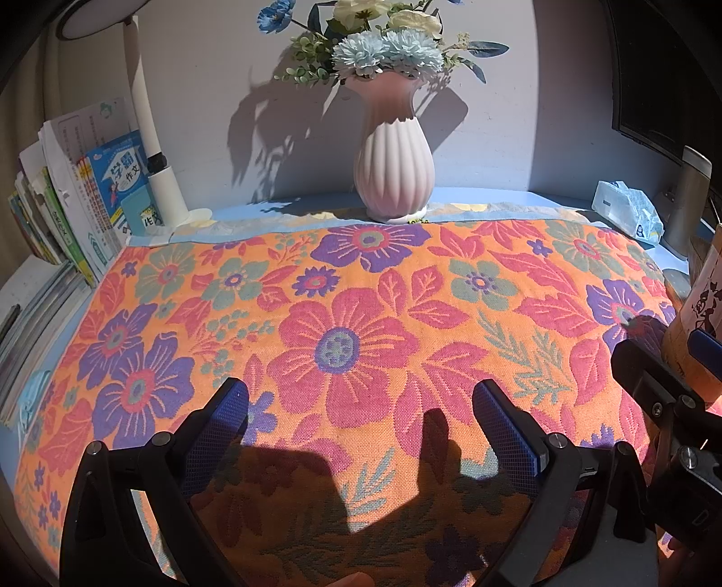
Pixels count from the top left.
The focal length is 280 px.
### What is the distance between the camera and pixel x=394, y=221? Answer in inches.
11.8 in

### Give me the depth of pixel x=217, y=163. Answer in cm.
38.5 cm

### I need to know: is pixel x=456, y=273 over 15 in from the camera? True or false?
false

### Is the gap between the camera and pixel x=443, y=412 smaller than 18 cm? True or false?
true

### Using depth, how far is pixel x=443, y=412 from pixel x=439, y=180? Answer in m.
0.370 m

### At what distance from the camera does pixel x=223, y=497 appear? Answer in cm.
10.5 cm

